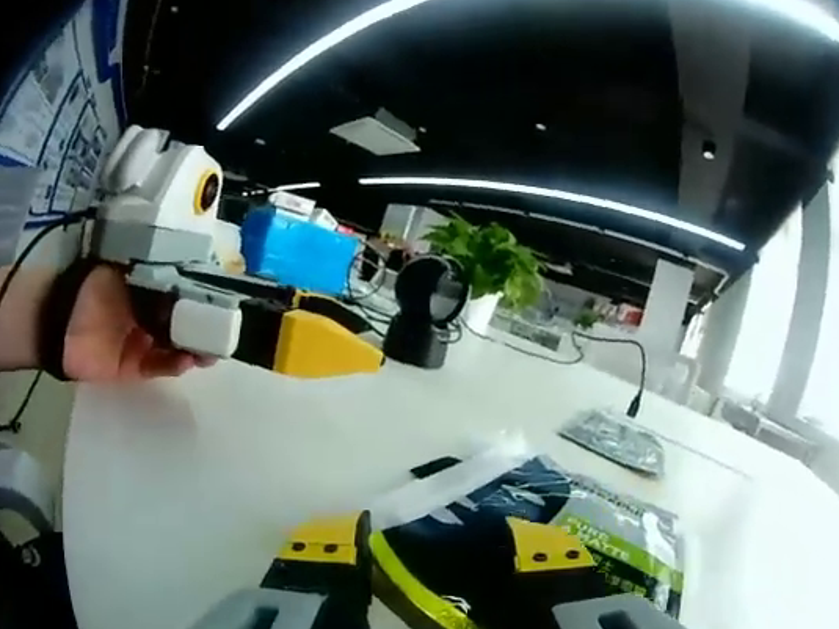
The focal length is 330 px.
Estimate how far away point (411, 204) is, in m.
5.263
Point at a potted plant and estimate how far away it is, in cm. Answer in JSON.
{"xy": [501, 267], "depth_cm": 83.7}
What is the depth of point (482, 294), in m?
0.869
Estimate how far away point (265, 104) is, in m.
2.968
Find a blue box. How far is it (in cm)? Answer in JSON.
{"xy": [298, 253], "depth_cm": 56.5}
